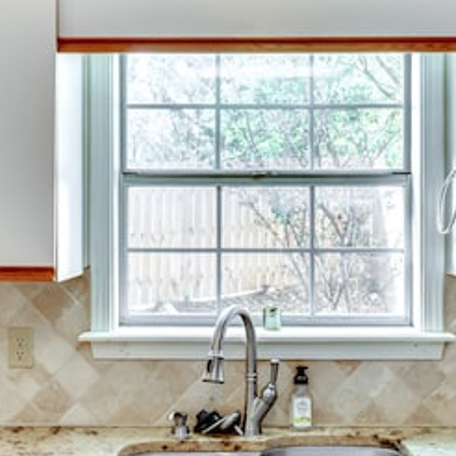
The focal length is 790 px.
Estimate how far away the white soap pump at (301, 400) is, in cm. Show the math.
Edge pixels: (301, 364), (301, 429)
True size ≈ 17.8 cm
Size in the image = 429 - 364 = 65 px
Depth = focal length * true size / size in the image = 790 * 17.8 / 65 = 216.3 cm
